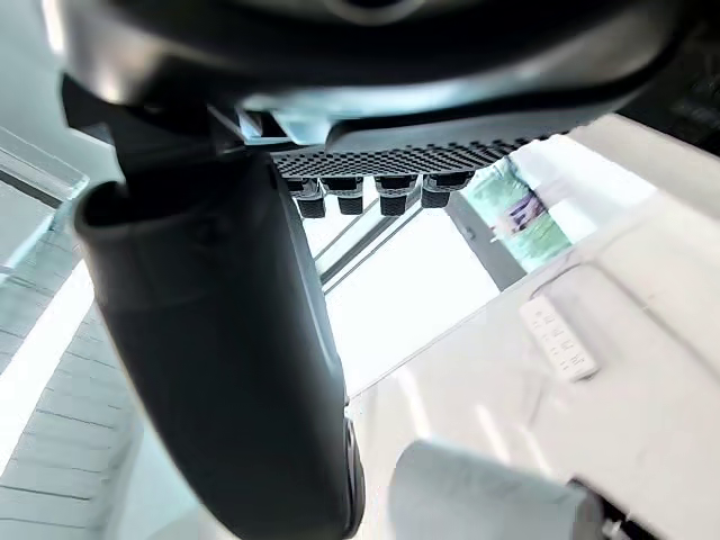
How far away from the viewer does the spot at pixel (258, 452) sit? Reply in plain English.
Relative to the camera, the spot at pixel (258, 452) sits at a depth of 6.1 centimetres.

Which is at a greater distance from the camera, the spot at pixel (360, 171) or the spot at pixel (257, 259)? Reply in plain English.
Between the spot at pixel (360, 171) and the spot at pixel (257, 259), the greater distance from the camera belongs to the spot at pixel (360, 171).

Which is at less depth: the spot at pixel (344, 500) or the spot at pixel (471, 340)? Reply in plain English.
Of the spot at pixel (344, 500) and the spot at pixel (471, 340), nearest the camera position is the spot at pixel (344, 500).

